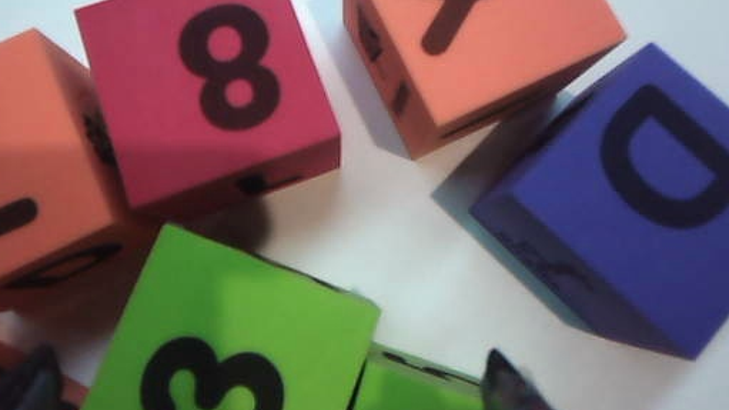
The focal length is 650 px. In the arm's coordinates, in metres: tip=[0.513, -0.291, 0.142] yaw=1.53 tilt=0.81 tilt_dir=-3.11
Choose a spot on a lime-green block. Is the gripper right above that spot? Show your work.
Lime-green block: at (236, 355)
Going straight down, the gripper lands at: (298, 356)
Offset right in the image: about -0.013 m
Offset up in the image: about 0.000 m
Image right, in the arm's axes = (cos(yaw), sin(yaw)) = (cos(1.53), sin(1.53)) = (0.041, 0.999)
Image up, in the arm's axes = (-sin(yaw), cos(yaw)) = (-0.999, 0.041)
Move = offset right * image right + offset up * image up = -0.013 * (0.041, 0.999) + 0.000 * (-0.999, 0.041) = (-0.001, -0.013) m
Goal = tip + move = (0.513, -0.291) + (-0.001, -0.013) = (0.512, -0.304) m
Distance to move = sqrt((-0.001)^2 + (-0.013)^2) = 0.013 m
Lined up (within 0.02 m)? 0.013 < 0.02, so yes
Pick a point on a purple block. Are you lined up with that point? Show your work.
Purple block: at (638, 207)
Going straight down, the gripper lands at: (298, 356)
Offset right in the image: about 0.073 m
Offset up in the image: about 0.033 m
Image right, in the arm's axes = (cos(yaw), sin(yaw)) = (cos(1.53), sin(1.53)) = (0.041, 0.999)
Image up, in the arm's axes = (-sin(yaw), cos(yaw)) = (-0.999, 0.041)
Move = offset right * image right + offset up * image up = 0.073 * (0.041, 0.999) + 0.033 * (-0.999, 0.041) = (-0.030, 0.074) m
Goal = tip + move = (0.513, -0.291) + (-0.030, 0.074) = (0.483, -0.217) m
Distance to move = sqrt((-0.030)^2 + 0.074^2) = 0.080 m
Lined up (within 0.02 m)? 0.080 >= 0.02, so no
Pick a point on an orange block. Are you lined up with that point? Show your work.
Orange block: at (477, 12)
Going straight down, the gripper lands at: (298, 356)
Offset right in the image: about 0.039 m
Offset up in the image: about 0.078 m
Image right, in the arm's axes = (cos(yaw), sin(yaw)) = (cos(1.53), sin(1.53)) = (0.041, 0.999)
Image up, in the arm's axes = (-sin(yaw), cos(yaw)) = (-0.999, 0.041)
Move = offset right * image right + offset up * image up = 0.039 * (0.041, 0.999) + 0.078 * (-0.999, 0.041) = (-0.076, 0.042) m
Goal = tip + move = (0.513, -0.291) + (-0.076, 0.042) = (0.437, -0.249) m
Distance to move = sqrt((-0.076)^2 + 0.042^2) = 0.087 m
Lined up (within 0.02 m)? 0.087 >= 0.02, so no
